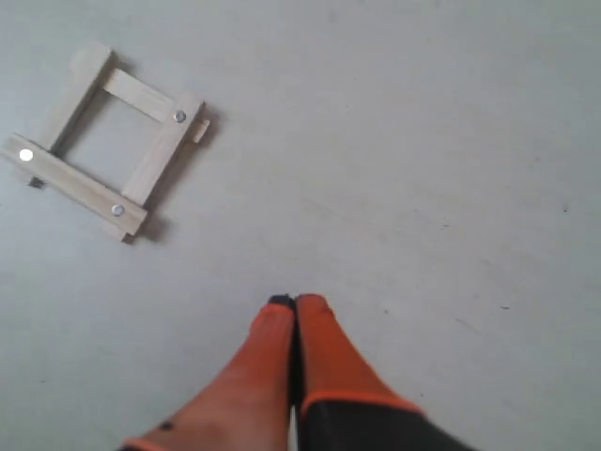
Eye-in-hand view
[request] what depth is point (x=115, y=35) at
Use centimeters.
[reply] 34.6
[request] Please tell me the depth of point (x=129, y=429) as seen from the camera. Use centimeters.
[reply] 28.9
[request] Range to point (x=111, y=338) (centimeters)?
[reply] 30.2
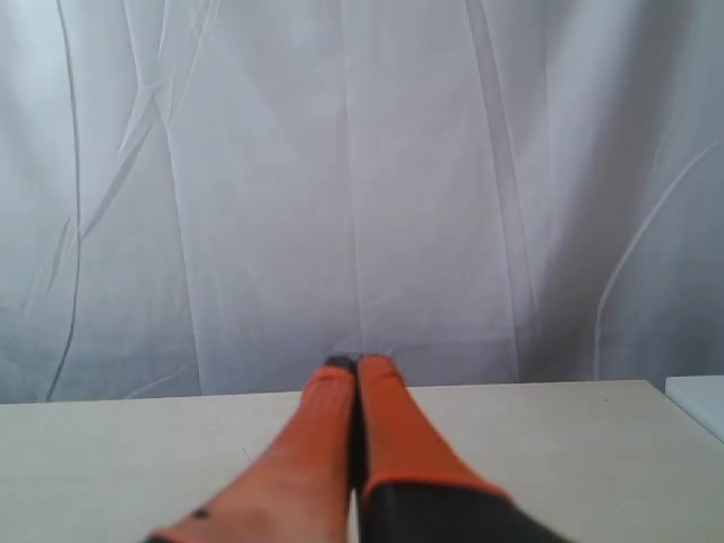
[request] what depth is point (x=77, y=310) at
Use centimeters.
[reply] 81.4
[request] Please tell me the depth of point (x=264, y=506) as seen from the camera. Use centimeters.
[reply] 6.5
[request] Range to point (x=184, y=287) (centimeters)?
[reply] 79.3
